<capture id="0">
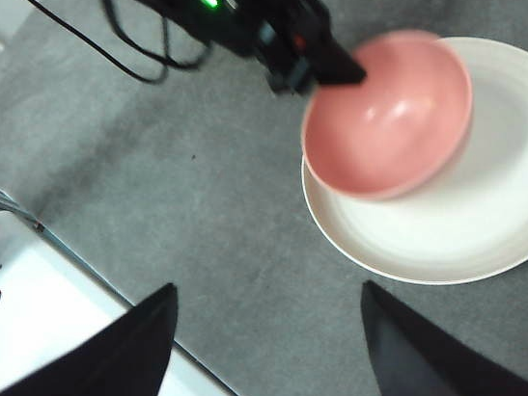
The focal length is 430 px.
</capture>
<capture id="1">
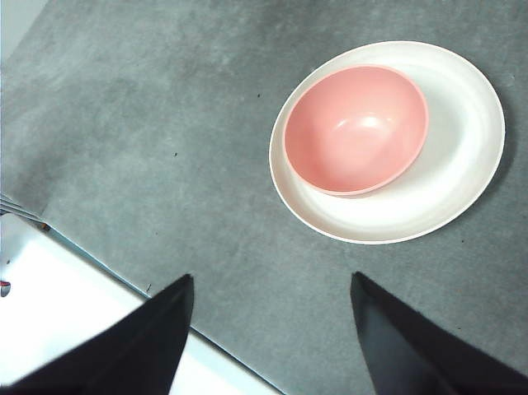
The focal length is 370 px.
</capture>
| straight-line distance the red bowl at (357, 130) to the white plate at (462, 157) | 10.0 centimetres. |
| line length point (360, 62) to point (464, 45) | 9.7 centimetres. |
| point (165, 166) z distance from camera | 45.2 centimetres. |
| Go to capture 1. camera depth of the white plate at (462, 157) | 32.2 centimetres. |
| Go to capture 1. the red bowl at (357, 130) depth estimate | 37.4 centimetres. |
